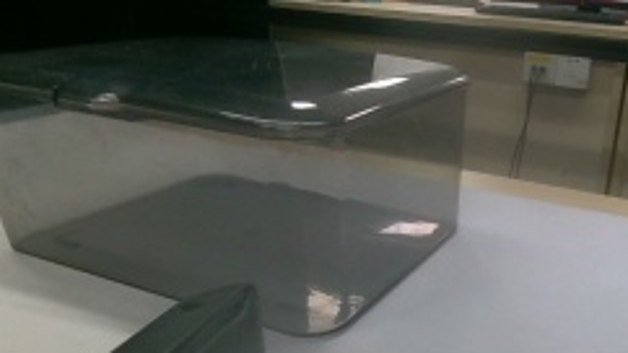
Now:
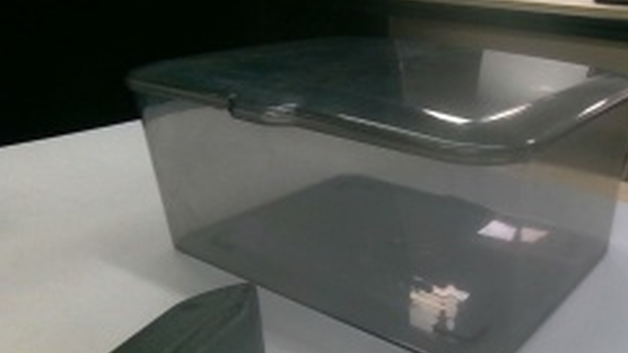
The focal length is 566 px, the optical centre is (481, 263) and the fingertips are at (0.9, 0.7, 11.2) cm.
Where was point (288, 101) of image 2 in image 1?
[114, 90]
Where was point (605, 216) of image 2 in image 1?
[451, 199]
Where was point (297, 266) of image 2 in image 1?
[145, 255]
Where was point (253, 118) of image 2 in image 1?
[80, 107]
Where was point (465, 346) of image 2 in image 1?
[305, 314]
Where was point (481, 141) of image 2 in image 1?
[301, 119]
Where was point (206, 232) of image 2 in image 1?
[49, 232]
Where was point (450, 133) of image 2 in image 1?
[272, 113]
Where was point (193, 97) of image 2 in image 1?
[15, 89]
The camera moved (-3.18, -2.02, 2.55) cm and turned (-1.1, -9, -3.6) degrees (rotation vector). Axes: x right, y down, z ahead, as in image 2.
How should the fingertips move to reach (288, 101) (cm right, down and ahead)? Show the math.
Match in image 1: (114, 90)
Lens distortion: small
Corrected for the turn = (114, 90) rotated by (1.1, 9, 3.6) degrees = (238, 74)
Parallax in x = 238 − 288 = -50 px
Pixels from centre = 238 − 481 = -243 px
Depth = (focal length × move right − pixels from centre × move ahead) ÷ parallax = (566 × (-3.18) − (-243) × 2.55) ÷ (-50) = (-1799.88 − (-619.65)) ÷ (-50) = -1180.23 ÷ (-50) = 23.6 cm
Right of the camera = (x − centre x) × depth ÷ focal length = (288 − 481) × 23.6 ÷ 566 = -8.0 cm
Down from the camera = (y − centre y) × depth ÷ focal length = (101 − 263) × 23.6 ÷ 566 = -6.8 cm
From the fingertips = (right, down, depth) − fingertips = (-8.0, -6.8, 23.6) − (0.9, 0.7, 11.2) = (-8.9, -7.5, 12.4) cm
Would the fingertips close on that exact spot? no
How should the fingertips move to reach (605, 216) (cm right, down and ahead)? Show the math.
Match in image 1: (451, 199)
Lens distortion: small
Corrected for the turn = (451, 199) rotated by (1.1, 9, 3.6) degrees = (545, 189)
Parallax in x = 545 − 605 = -60 px
Pixels from centre = 545 − 481 = 64 px
Depth = (focal length × move right − pixels from centre × move ahead) ÷ parallax = (566 × (-3.18) − 64 × 2.55) ÷ (-60) = (-1799.88 − 163.2) ÷ (-60) = -1963.08 ÷ (-60) = 32.7 cm
Right of the camera = (x − centre x) × depth ÷ focal length = (605 − 481) × 32.7 ÷ 566 = 7.2 cm
Down from the camera = (y − centre y) × depth ÷ focal length = (216 − 263) × 32.7 ÷ 566 = -2.7 cm
From the fingertips = (right, down, depth) − fingertips = (7.2, -2.7, 32.7) − (0.9, 0.7, 11.2) = (6.3, -3.4, 21.5) cm
Would the fingertips close on that exact spot? no
